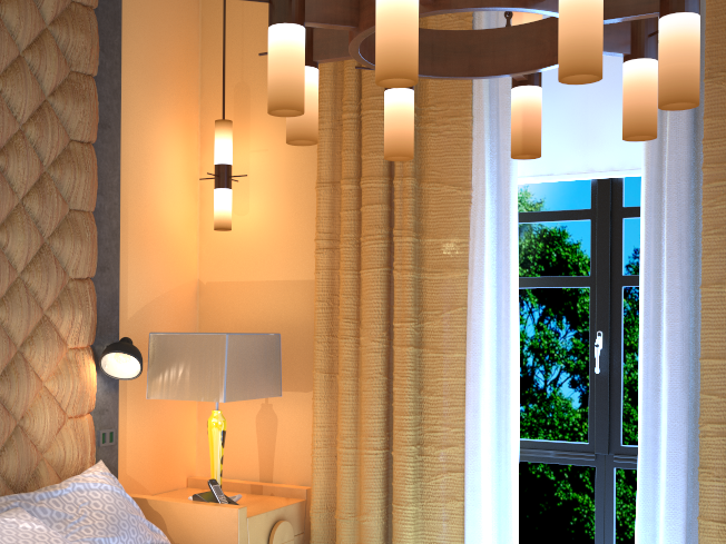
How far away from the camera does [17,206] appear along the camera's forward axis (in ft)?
12.6

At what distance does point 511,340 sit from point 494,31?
1794 millimetres

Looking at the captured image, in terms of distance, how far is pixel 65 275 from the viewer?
13.3 feet

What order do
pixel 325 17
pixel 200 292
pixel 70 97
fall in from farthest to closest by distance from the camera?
pixel 200 292 > pixel 70 97 > pixel 325 17

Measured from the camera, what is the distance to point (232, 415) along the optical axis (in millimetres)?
4946

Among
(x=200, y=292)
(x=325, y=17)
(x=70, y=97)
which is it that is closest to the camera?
(x=325, y=17)

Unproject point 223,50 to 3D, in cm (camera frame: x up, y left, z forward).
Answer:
(108, 68, 484)

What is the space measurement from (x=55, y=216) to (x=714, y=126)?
8.59ft

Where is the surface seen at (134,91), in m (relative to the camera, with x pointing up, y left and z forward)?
(0.85, 1.08, 4.64)

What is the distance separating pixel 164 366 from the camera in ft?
14.1

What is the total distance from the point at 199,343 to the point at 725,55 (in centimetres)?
239

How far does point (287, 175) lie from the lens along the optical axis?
4889 mm

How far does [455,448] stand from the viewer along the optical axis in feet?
14.1

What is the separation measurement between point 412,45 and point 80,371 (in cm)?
257

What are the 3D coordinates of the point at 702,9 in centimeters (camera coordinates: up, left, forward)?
(103, -133, 407)

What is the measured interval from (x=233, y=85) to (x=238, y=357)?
155cm

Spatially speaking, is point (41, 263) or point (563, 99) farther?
point (563, 99)

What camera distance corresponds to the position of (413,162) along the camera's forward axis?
14.4 feet

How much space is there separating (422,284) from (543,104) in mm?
1003

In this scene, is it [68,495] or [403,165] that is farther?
[403,165]

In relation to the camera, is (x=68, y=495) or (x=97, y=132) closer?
(x=68, y=495)

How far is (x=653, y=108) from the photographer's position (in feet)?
8.62

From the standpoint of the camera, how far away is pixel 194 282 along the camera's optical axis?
5046 mm
